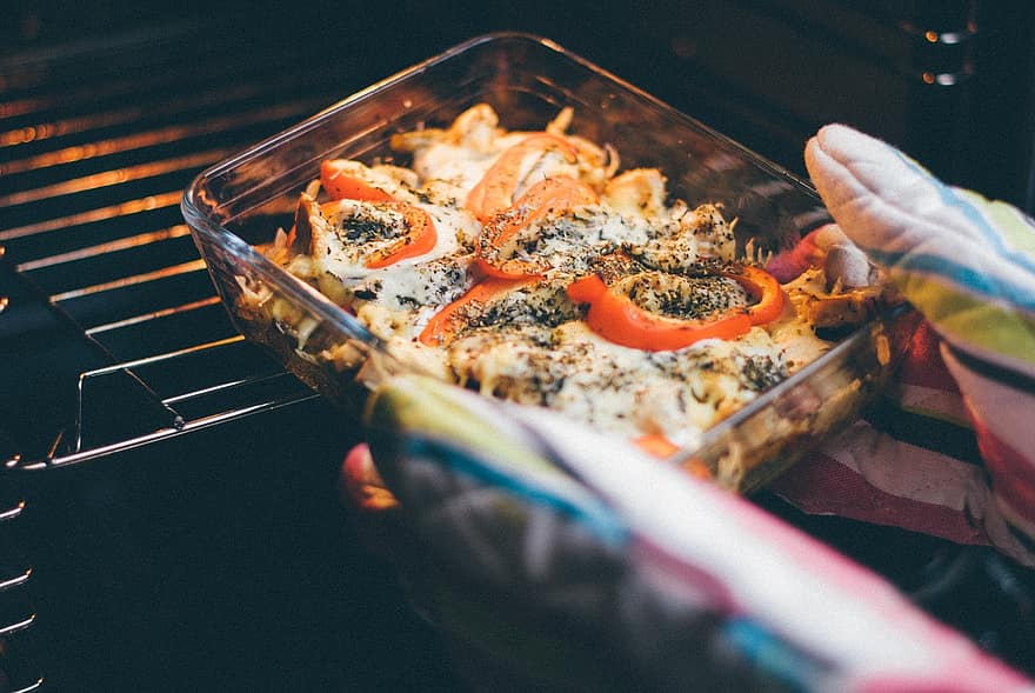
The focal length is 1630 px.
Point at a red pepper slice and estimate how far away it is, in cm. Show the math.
Location: (648, 324)
Opposite edges: (568, 295), (735, 338)
Apparent span = √((735 - 568)² + (338 - 295)²) = 172 px
Real span ≈ 6.7 cm
Distance = focal length × real span / apparent span = 1630 × 6.7 / 172 = 63.5 cm
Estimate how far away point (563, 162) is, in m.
0.75
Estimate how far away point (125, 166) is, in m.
0.88
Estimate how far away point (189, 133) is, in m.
0.90
